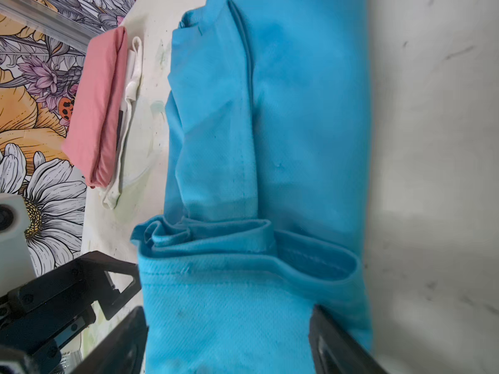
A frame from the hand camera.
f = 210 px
<question>Need the left-right offset of the blue cloth at pixel (248,252) wrt the fingertips. [millimeters] No need to be exact.</question>
<answer>right by 10 mm</answer>
<question>How far ahead along the tool axis is the blue cloth at pixel (248,252) from the TCP?
(A) 45 mm
(B) 98 mm
(C) 21 mm</question>
<answer>C</answer>
